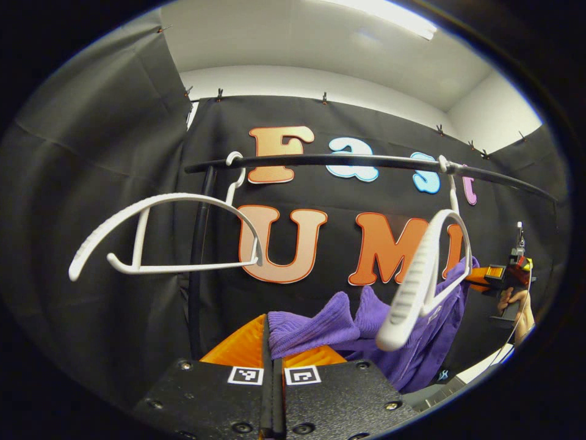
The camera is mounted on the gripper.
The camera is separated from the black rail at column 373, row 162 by 22.5 cm.
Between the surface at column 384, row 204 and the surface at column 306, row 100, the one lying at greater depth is the surface at column 306, row 100.
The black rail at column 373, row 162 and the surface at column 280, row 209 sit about 49.1 cm from each other.
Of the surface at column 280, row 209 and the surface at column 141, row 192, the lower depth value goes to the surface at column 141, row 192.
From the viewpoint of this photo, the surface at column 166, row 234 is 56.4 cm away.
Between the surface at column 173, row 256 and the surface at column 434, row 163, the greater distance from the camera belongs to the surface at column 173, row 256.
